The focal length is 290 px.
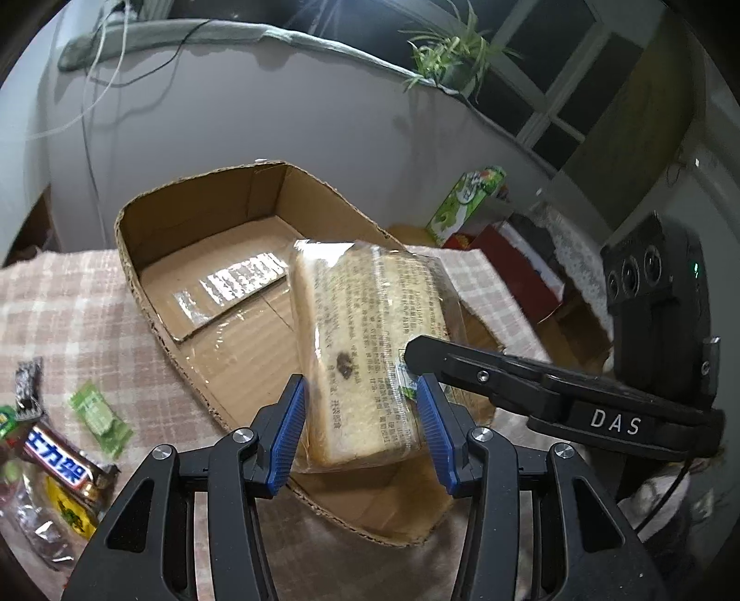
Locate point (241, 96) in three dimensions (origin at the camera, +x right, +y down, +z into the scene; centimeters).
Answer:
(-23.2, -39.7, 38.7)

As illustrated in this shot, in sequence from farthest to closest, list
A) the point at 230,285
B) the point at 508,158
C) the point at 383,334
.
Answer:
the point at 508,158 → the point at 230,285 → the point at 383,334

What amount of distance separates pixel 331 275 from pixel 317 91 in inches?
20.17

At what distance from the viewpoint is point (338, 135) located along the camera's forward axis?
54.1 centimetres

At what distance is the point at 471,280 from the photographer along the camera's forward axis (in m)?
0.36

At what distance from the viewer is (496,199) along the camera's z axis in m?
0.75

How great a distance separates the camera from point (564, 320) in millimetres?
1207

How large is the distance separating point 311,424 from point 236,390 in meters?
0.08

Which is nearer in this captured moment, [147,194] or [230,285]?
[147,194]

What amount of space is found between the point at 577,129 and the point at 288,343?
2.25m

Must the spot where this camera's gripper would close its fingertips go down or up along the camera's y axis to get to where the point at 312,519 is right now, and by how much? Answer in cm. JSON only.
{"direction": "down", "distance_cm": 8.9}

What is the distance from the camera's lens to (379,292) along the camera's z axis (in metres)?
0.15

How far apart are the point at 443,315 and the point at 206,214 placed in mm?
199

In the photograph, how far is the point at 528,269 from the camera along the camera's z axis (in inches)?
26.72

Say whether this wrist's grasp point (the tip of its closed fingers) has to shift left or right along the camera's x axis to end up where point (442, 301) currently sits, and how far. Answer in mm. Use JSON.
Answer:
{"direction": "right", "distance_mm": 48}

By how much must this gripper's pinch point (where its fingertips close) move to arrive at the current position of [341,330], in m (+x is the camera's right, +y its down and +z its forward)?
(-0.011, -0.024, 0.001)

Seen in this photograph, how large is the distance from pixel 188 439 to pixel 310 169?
609 mm

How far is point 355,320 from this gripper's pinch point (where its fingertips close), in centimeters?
3.0

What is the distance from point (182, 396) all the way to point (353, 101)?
1.966ft

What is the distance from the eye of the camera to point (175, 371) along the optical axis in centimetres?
14.9

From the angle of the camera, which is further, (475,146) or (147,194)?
(475,146)

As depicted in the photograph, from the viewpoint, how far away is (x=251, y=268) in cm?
21.6

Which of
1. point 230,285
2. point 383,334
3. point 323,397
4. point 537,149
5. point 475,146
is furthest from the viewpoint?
point 537,149

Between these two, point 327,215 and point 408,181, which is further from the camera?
point 408,181

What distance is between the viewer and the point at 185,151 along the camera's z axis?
1.398 feet

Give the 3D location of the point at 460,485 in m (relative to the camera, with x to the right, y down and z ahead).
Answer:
(0.026, 0.048, 0.063)

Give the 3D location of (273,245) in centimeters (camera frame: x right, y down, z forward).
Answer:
(-8.2, -5.6, 24.1)
